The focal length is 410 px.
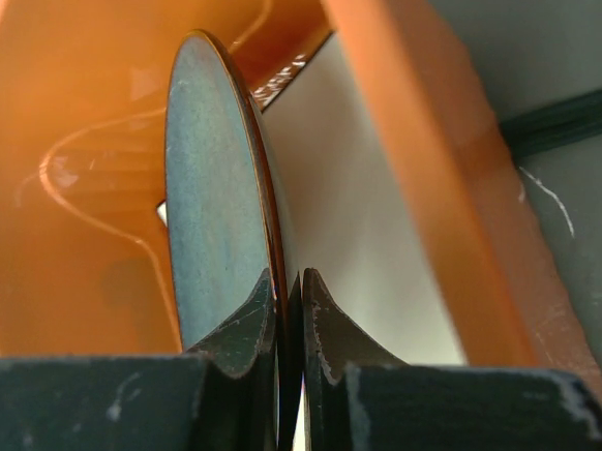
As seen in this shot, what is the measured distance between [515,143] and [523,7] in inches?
2.49

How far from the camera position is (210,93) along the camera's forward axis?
0.180 metres

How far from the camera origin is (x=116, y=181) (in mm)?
294

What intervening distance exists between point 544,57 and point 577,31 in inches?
0.60

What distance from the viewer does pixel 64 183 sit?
0.270 meters

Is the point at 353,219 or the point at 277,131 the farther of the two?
the point at 277,131

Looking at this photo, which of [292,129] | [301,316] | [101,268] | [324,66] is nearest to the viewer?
[301,316]

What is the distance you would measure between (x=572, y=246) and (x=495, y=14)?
0.118m

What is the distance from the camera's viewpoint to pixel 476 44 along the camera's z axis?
0.203 m

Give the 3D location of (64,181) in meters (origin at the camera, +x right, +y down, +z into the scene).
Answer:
(-0.158, -0.029, 0.269)

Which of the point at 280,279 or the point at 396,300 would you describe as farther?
the point at 396,300

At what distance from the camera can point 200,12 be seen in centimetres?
19.9

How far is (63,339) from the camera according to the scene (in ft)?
0.832

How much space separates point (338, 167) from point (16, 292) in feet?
0.684

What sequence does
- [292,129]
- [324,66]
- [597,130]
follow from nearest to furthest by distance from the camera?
[597,130] → [324,66] → [292,129]

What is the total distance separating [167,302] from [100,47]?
176 mm

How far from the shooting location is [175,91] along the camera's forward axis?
21.9 centimetres

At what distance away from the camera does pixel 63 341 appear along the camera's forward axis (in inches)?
9.96

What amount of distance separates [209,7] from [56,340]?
215 millimetres

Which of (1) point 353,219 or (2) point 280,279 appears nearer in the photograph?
(2) point 280,279

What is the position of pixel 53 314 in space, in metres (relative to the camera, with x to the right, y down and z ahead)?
(-0.156, 0.056, 0.255)

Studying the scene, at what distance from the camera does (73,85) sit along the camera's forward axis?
0.721 ft

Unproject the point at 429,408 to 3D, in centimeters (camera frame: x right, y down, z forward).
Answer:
(1.0, 1.4, 3.2)
